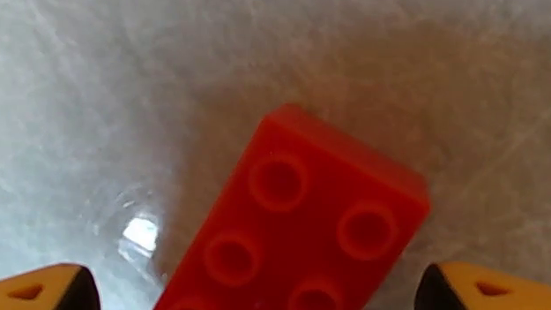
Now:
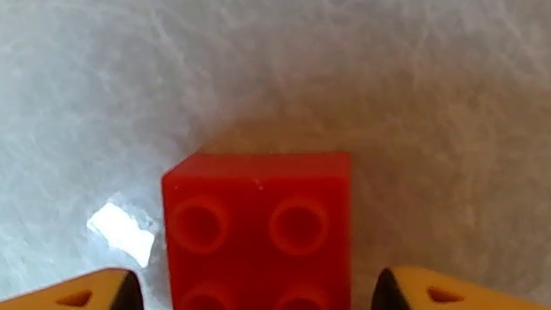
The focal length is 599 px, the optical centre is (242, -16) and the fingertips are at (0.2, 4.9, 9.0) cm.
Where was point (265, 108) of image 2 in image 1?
[125, 65]
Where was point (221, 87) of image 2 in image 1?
[87, 52]
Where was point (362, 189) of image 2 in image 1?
[223, 131]
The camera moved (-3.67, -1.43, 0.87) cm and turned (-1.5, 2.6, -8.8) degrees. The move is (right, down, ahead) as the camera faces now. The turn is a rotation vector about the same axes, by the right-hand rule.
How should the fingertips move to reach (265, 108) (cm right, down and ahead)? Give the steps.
Match in image 1: (125, 65)
Lens distortion: small
Without the rotation = (125, 65) rotated by (1.5, -2.6, 8.8) degrees = (87, 29)
Disparity in x = 87 - 265 = -178 px
Pixels from centre = 87 - 242 = -155 px
Depth = (focal length · move right - pixels from centre · move ahead) / disparity = (599 · (-3.67) - (-155) · 0.87) / (-178) = (-2198.33 - (-134.85)) / (-178) = -2063.48 / (-178) = 11.6 cm
Right of the camera = (x - centre x) · depth / focal length = (265 - 242) · 11.6 / 599 = 0.4 cm
Down from the camera = (y - centre y) · depth / focal length = (108 - (-16)) · 11.6 / 599 = 2.4 cm
From the fingertips = (right, down, depth) - fingertips = (0.4, 2.4, 11.6) - (0.2, 4.9, 9.0) = (0.2, -2.5, 2.6) cm
Would closing now pinch that exact spot? no
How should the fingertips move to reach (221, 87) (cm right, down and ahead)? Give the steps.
Match in image 1: (87, 52)
Lens distortion: small
Without the rotation = (87, 52) rotated by (1.5, -2.6, 8.8) degrees = (51, 10)
Disparity in x = 51 - 221 = -170 px
Pixels from centre = 51 - 242 = -191 px
Depth = (focal length · move right - pixels from centre · move ahead) / disparity = (599 · (-3.67) - (-191) · 0.87) / (-170) = (-2198.33 - (-166.17)) / (-170) = -2032.16 / (-170) = 12.0 cm
Right of the camera = (x - centre x) · depth / focal length = (221 - 242) · 12.0 / 599 = -0.4 cm
Down from the camera = (y - centre y) · depth / focal length = (87 - (-16)) · 12.0 / 599 = 2.1 cm
From the fingertips = (right, down, depth) - fingertips = (-0.4, 2.1, 12.0) - (0.2, 4.9, 9.0) = (-0.6, -2.8, 3.0) cm
Would closing now pinch that exact spot? no
